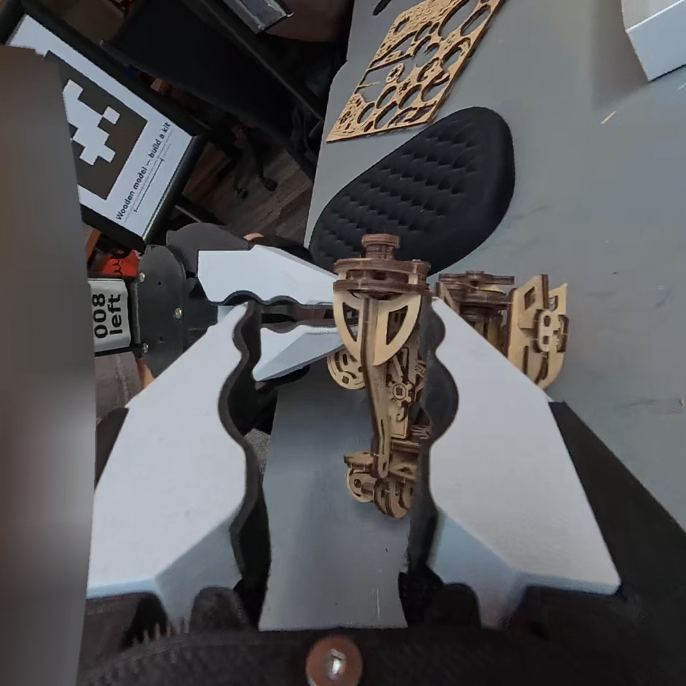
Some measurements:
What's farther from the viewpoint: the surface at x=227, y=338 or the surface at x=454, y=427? the surface at x=227, y=338
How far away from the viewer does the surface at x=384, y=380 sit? 164 mm
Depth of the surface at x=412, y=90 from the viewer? 418 mm
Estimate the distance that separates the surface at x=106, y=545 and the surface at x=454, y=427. 60 mm
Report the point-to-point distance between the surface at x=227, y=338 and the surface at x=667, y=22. 250 mm
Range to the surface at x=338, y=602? 243 mm
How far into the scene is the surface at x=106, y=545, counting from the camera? 67 mm
